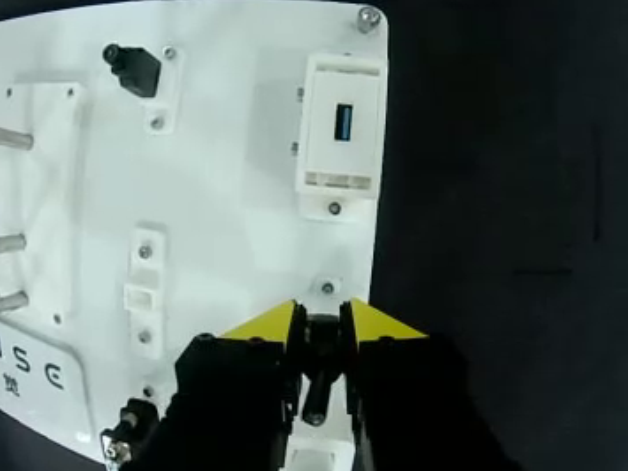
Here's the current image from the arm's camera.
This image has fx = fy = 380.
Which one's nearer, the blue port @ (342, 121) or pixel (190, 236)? blue port @ (342, 121)
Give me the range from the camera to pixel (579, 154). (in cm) 14.5
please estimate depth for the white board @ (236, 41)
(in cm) 14.2
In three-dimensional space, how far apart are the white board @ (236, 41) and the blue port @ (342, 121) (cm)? 6.4
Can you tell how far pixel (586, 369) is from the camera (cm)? 15.5
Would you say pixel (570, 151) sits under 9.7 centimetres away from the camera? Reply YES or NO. NO
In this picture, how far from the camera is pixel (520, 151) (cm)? 14.7
